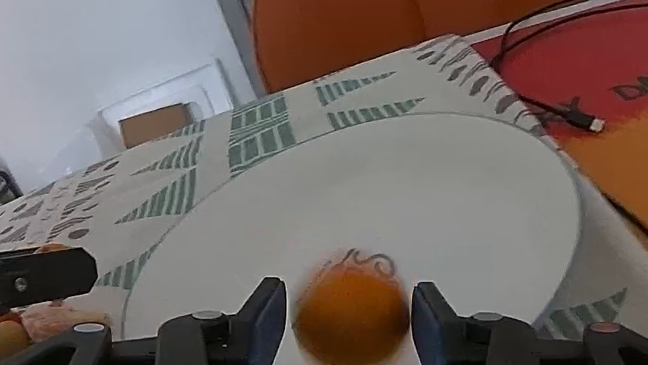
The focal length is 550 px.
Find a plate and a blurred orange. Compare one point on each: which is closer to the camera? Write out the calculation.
Plate: pixel (405, 191), depth ~ 28.6 cm
Blurred orange: pixel (350, 322), depth ~ 12.1 cm
Compare the depths: 12.1 < 28.6
Closer: blurred orange
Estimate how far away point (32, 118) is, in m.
1.704
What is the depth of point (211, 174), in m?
0.417
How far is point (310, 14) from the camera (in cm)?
73.0
